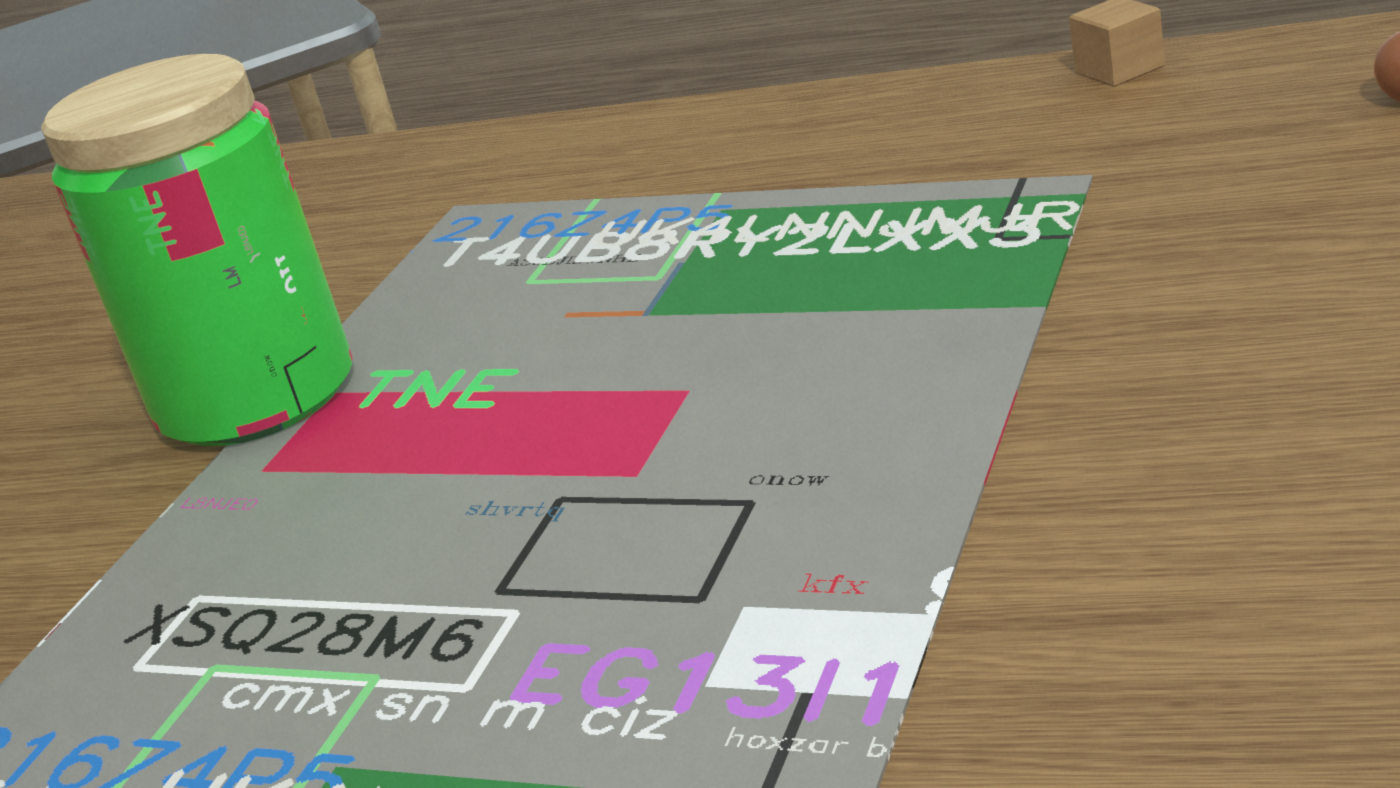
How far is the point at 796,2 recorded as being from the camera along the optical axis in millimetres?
2950

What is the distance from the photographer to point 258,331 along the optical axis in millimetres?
667

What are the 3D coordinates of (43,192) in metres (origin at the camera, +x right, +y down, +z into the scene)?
(-0.350, -0.107, 0.988)

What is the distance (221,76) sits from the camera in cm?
65.3

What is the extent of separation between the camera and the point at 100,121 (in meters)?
0.637

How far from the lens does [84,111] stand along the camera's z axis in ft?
2.135

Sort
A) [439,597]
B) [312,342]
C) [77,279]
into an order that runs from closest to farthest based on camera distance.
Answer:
[439,597] → [312,342] → [77,279]

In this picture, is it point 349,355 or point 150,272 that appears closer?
point 150,272

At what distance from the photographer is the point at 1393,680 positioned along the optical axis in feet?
1.505

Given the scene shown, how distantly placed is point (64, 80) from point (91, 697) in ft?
4.297

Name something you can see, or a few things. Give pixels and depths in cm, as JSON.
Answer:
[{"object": "block", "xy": [1117, 41], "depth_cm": 80.4}]

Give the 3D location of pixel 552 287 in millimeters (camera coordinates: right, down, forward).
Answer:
(-60, -43, 751)

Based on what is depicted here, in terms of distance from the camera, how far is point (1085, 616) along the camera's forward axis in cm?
50.5

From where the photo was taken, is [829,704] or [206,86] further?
[206,86]

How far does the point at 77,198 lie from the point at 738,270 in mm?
247

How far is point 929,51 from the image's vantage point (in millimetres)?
2642

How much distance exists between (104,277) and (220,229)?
0.160 ft

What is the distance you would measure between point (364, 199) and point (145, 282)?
240 mm
